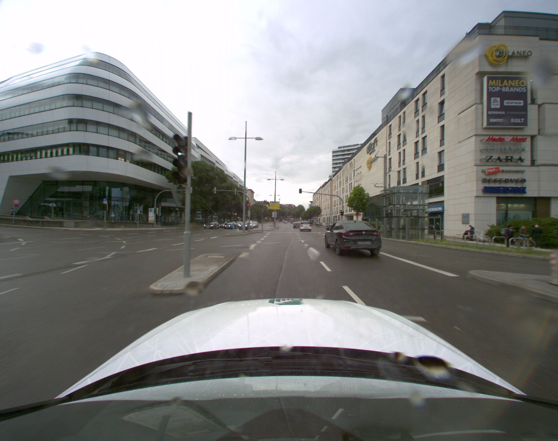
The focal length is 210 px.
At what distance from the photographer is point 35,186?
41784mm

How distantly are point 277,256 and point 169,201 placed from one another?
53.6 m

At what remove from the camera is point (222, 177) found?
5414cm

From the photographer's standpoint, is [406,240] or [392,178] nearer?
[406,240]

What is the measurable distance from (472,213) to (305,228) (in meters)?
19.5

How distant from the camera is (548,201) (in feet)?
72.5

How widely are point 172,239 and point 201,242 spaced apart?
3745mm

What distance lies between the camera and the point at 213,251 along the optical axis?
11.3m

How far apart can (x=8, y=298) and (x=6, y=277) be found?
115 inches

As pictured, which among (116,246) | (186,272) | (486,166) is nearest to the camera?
(186,272)

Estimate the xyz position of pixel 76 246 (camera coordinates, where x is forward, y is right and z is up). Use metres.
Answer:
(12.96, -12.82, -1.67)

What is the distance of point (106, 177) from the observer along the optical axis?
3796cm

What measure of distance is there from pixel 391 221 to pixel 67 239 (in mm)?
27369

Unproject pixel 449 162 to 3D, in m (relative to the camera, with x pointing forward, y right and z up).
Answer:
(25.60, 20.48, 6.93)

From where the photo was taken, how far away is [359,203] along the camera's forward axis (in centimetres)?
3471

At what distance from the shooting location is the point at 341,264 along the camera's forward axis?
7563 millimetres

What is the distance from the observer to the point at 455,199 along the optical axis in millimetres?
24670

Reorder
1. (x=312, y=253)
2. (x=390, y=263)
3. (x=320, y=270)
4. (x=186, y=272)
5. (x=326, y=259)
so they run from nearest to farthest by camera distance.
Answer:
1. (x=186, y=272)
2. (x=320, y=270)
3. (x=390, y=263)
4. (x=326, y=259)
5. (x=312, y=253)

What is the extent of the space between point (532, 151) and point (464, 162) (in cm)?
643

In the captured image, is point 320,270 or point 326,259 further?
point 326,259

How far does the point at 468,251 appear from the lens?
10640mm

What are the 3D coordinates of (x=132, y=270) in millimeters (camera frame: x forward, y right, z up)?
(6997, -5055, -1692)

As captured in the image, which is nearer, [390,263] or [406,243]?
[390,263]
